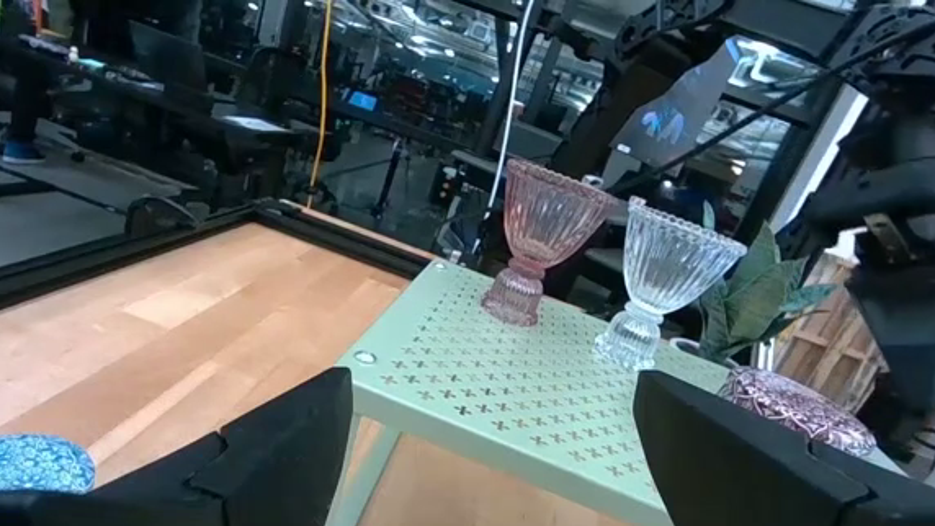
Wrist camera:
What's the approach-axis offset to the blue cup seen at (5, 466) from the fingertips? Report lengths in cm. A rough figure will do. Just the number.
9
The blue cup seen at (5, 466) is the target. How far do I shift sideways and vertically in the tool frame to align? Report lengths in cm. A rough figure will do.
left by 20 and down by 9
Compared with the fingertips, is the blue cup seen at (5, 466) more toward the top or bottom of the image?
Bottom.
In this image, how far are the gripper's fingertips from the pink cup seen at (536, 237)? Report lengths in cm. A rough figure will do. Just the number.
20
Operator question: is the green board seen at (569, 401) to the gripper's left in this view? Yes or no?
No.
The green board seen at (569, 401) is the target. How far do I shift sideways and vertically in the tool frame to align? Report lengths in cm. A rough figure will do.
right by 5 and down by 8
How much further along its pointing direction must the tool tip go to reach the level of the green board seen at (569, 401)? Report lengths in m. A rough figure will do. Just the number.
0.12
